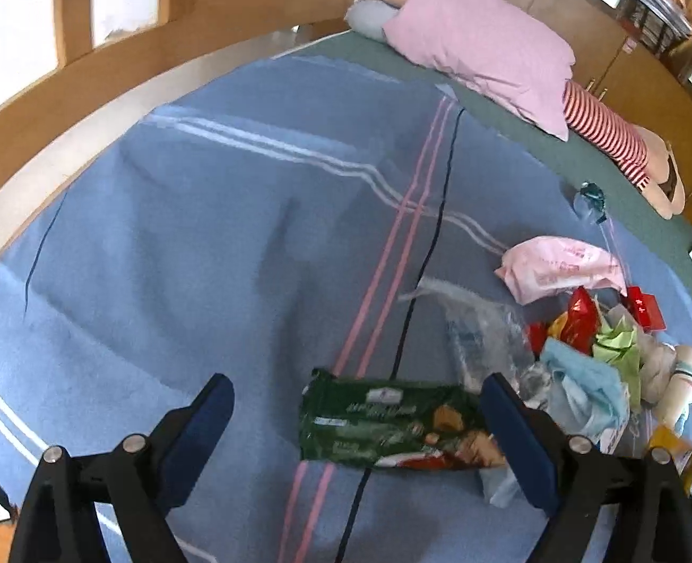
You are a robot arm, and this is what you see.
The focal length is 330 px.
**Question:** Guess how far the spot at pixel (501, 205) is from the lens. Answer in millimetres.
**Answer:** 338

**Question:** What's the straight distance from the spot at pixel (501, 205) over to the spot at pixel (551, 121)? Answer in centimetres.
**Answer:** 47.2

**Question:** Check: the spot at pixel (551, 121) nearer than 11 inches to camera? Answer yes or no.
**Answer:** No.

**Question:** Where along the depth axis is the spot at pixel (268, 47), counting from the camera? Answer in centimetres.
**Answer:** 45.5

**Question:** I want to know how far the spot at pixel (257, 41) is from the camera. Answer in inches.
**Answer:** 16.8

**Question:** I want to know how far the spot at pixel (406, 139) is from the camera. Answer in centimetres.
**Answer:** 35.4

